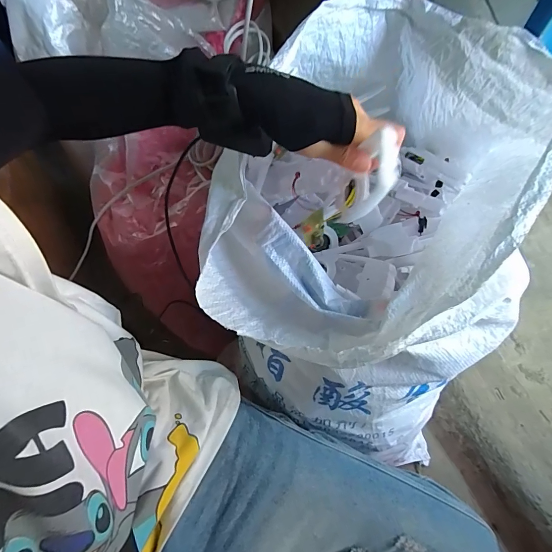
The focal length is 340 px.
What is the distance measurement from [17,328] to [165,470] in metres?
0.226

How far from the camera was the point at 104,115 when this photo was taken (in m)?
0.308

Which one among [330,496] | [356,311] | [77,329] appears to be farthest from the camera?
[330,496]

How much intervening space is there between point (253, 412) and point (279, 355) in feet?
0.294

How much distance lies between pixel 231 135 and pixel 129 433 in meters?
0.278

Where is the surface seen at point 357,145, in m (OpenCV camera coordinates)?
(0.071, -0.114, 0.294)

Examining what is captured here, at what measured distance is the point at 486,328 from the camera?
1.107ft

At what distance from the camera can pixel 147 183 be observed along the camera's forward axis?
648mm

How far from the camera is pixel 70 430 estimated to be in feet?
0.732

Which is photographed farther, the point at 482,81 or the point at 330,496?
the point at 330,496

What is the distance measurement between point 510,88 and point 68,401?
45.0 centimetres

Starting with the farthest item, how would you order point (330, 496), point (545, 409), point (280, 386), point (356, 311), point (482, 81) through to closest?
point (545, 409) → point (280, 386) → point (330, 496) → point (482, 81) → point (356, 311)

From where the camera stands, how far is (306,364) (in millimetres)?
405

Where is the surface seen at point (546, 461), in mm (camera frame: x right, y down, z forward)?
(563, 385, 704)

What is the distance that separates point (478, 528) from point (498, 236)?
365mm

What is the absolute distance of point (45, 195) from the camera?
35.41 inches

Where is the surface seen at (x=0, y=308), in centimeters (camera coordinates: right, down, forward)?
(-15.0, 1.8, 18.4)

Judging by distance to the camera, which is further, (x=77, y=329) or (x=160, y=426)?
(x=160, y=426)

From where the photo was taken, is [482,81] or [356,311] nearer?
[356,311]

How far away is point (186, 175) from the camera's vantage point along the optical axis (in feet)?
2.167

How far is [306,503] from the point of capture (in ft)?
1.241

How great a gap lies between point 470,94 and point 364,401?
0.352 meters

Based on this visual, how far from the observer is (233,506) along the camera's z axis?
375 millimetres
